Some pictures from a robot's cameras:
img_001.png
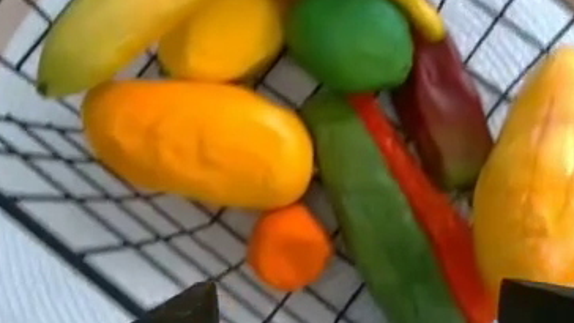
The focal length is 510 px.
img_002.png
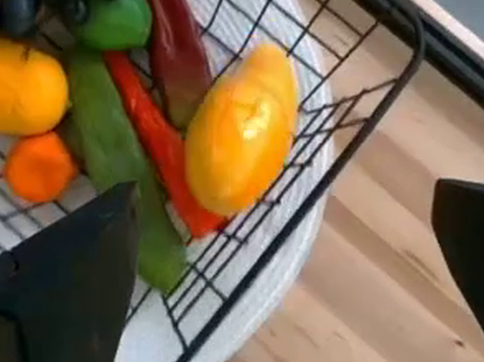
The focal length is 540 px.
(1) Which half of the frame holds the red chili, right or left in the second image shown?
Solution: Left
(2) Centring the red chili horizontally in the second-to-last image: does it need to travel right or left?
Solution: Left
